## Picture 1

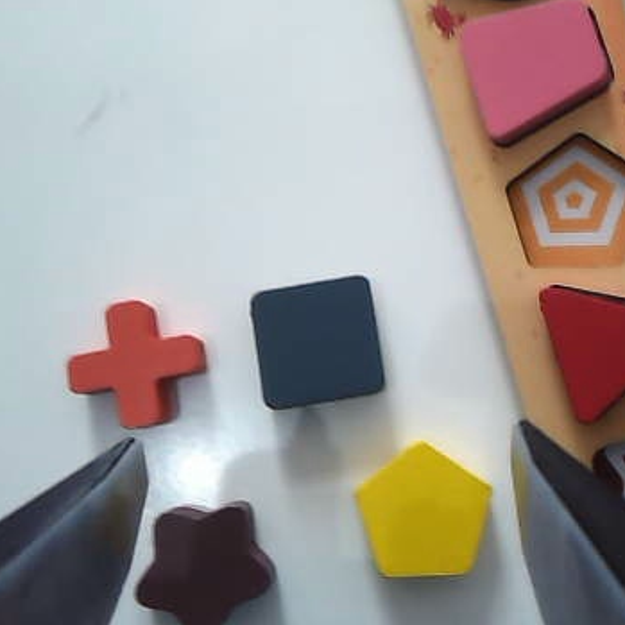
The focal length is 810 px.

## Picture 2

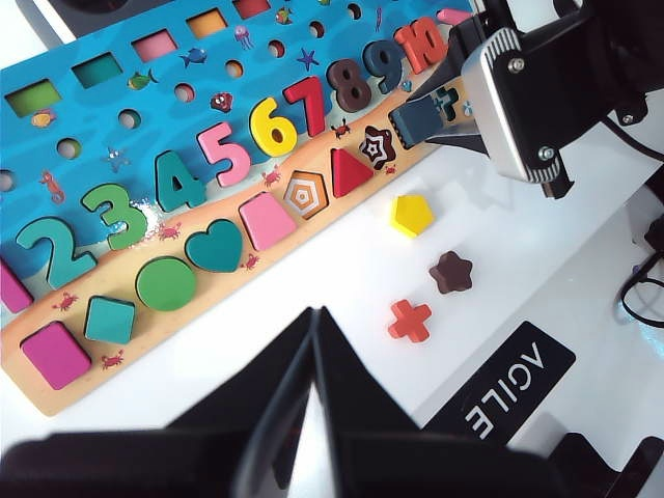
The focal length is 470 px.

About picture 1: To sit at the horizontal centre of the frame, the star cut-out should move right.
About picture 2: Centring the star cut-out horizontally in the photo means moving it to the left.
